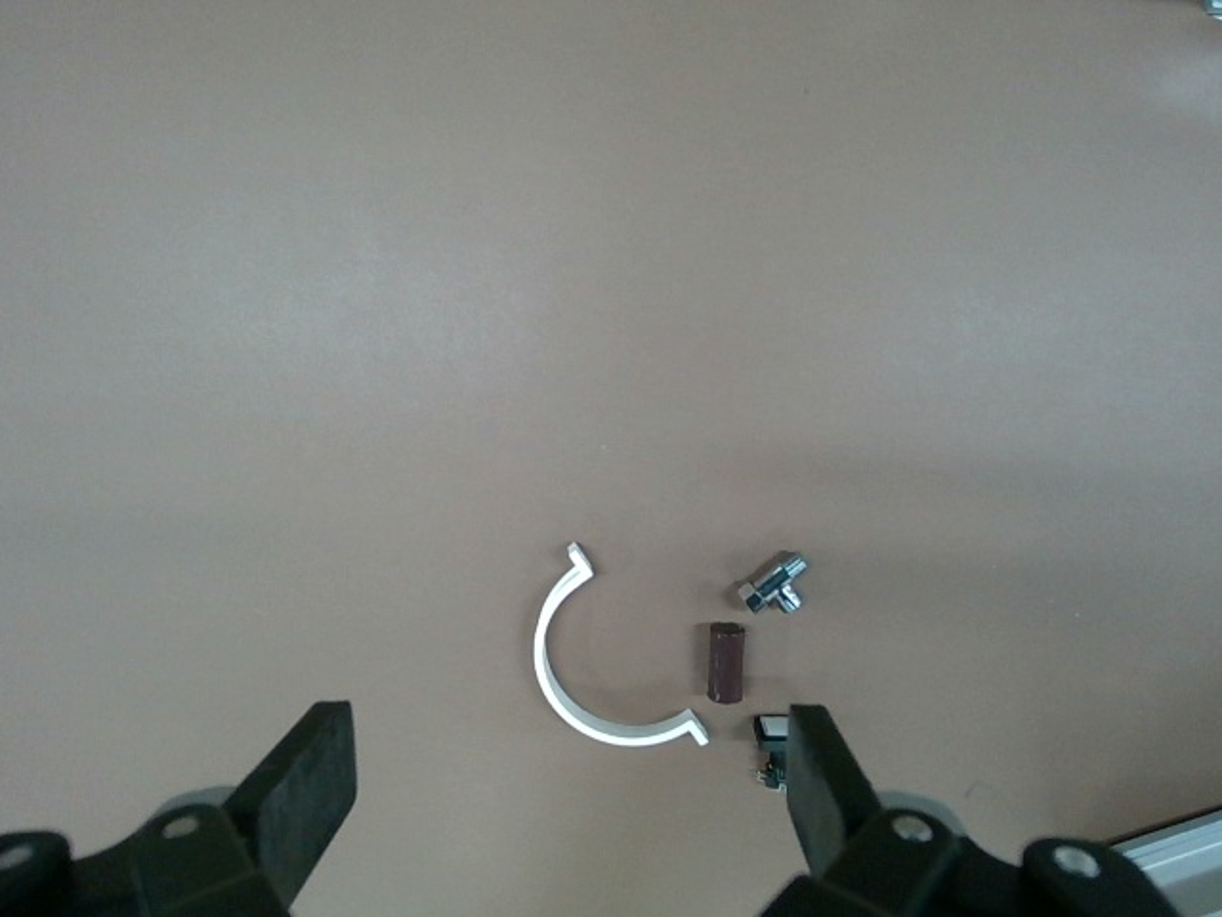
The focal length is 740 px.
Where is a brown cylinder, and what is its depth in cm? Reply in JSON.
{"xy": [728, 639], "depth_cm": 60.2}
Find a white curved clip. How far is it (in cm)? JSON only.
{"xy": [617, 734], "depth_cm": 62.0}
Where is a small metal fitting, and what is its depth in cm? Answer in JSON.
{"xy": [774, 587], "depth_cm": 60.2}
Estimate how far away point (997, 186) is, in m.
0.58
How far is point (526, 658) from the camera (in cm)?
62.7
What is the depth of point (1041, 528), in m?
0.62
